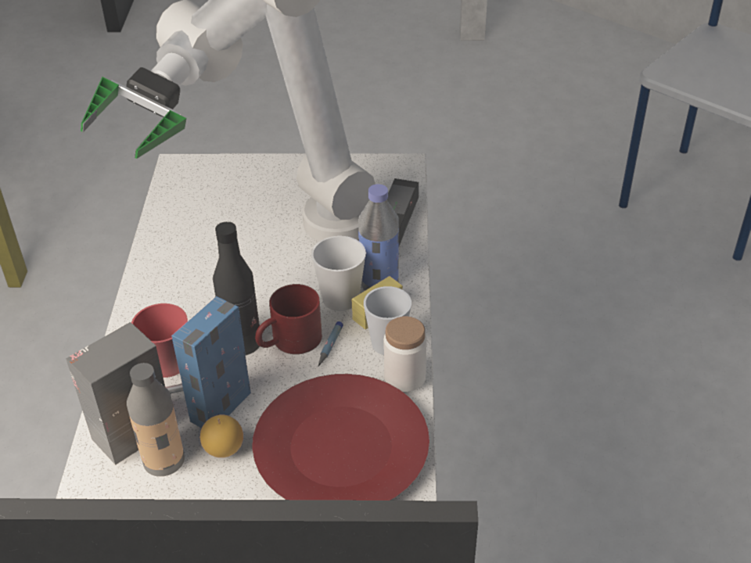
From where this photo was taken, how far away is the spot at (603, 93)? (in meters) Digits only.
3.61
I'm trying to figure out if the spot at (360, 177) or the jar seen at (405, 353) is closer to the camera. Which?
jar seen at (405, 353)
Camera distance of the mug seen at (296, 328)? (in meters) Digits only.
1.53
closer one? the spot at (579, 205) / the bottle seen at (154, 423)
bottle seen at (154, 423)
Estimate how far from the lens the box seen at (212, 361) is. (in meters) Digits only.
1.39
In terms of distance to the camera, which is greater: the spot at (576, 440) or the spot at (411, 186)?
spot at (576, 440)
What's the distance from my viewpoint to the spot at (627, 557)? (in meters) Digits only.
2.22
